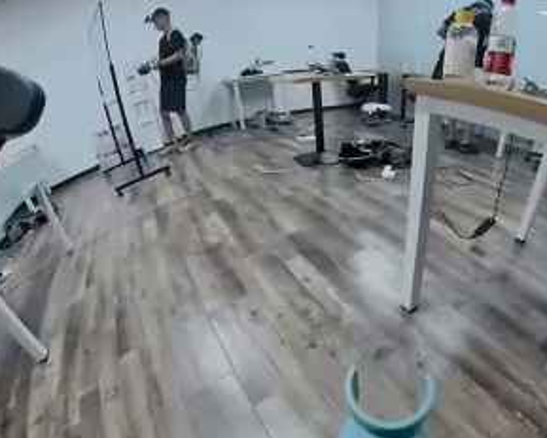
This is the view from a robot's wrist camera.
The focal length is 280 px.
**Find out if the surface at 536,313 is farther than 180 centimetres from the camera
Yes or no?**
no

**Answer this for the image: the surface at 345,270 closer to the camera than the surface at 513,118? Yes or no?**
no

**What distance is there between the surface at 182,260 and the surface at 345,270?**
89 centimetres

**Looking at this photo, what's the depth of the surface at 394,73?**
416 centimetres

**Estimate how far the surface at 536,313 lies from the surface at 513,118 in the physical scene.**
87 centimetres

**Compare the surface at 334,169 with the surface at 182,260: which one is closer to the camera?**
the surface at 182,260

